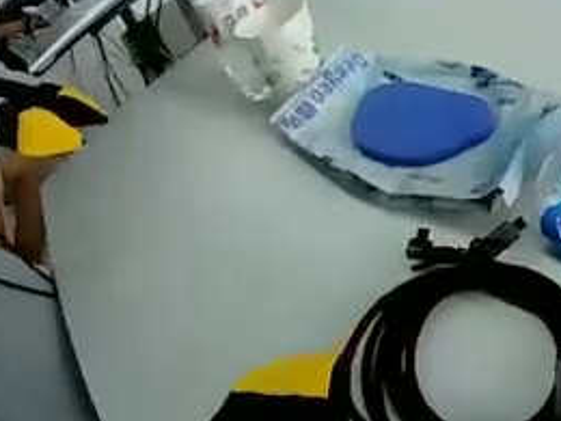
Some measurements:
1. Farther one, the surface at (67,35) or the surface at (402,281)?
The surface at (67,35).
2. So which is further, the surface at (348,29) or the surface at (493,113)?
The surface at (348,29) is farther.
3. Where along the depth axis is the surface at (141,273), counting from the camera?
That's 345 millimeters.
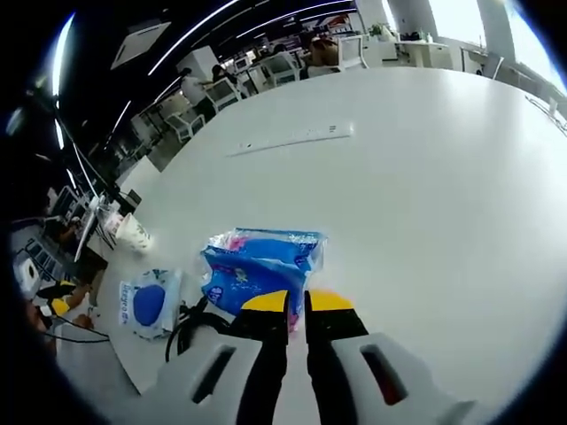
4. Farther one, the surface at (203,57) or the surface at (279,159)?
The surface at (203,57).
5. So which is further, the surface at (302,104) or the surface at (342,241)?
The surface at (302,104) is farther.
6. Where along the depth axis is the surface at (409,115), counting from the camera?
That's 308 millimeters.
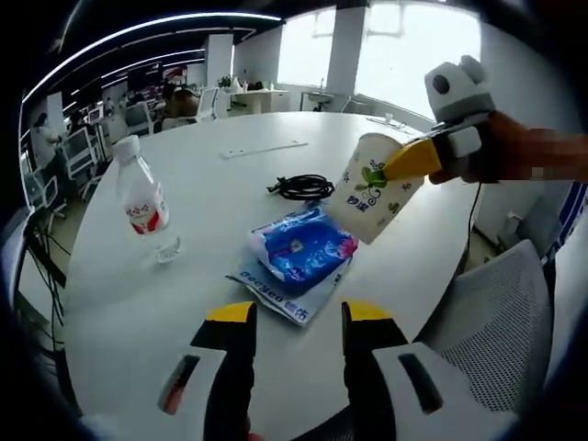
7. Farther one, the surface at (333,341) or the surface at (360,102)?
The surface at (360,102).
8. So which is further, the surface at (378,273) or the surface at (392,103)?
The surface at (392,103) is farther.
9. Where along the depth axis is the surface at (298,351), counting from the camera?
That's 168 millimeters.
